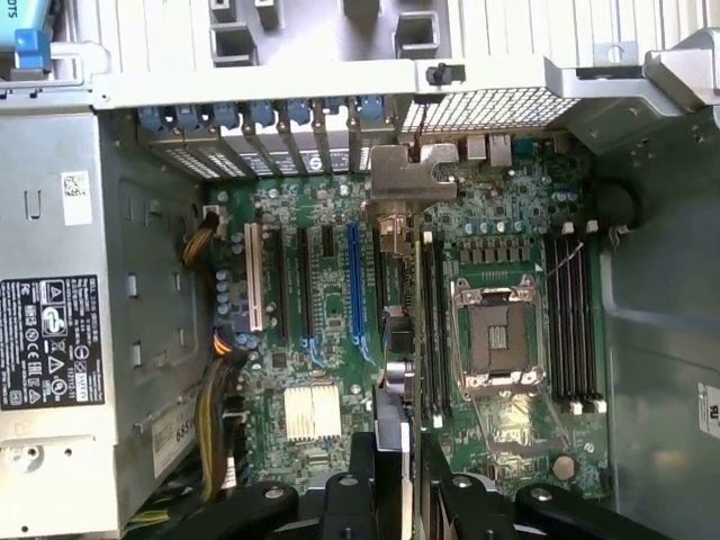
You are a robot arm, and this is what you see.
Q: Distance of the square silver processor socket near (496,336) from the lens? Use mm.
A: 369 millimetres
Q: Depth estimate for pixel (696,21), please. Use mm.
A: 397 millimetres
Q: Distance from camera to pixel (254,45): does it exceed 910 millimetres? True or false?
A: false
Q: Is it pixel (334,512) or pixel (474,443) that's closer to the camera?
A: pixel (334,512)
